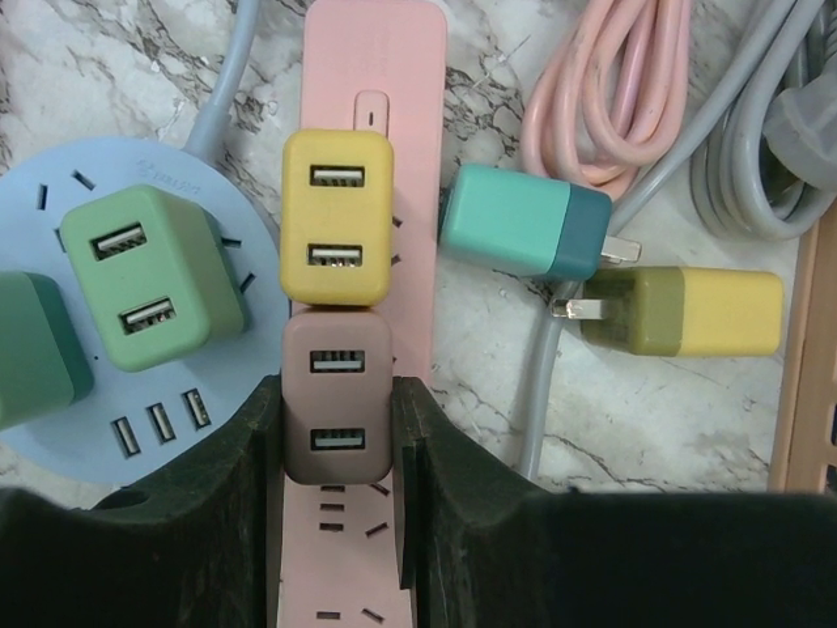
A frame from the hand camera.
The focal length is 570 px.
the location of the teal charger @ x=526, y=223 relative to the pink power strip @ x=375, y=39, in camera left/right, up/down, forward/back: 4.3 cm to the right, 5.7 cm down and 1.0 cm back
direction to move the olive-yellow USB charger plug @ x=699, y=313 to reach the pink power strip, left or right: left
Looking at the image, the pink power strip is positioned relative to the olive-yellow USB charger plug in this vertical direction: up.
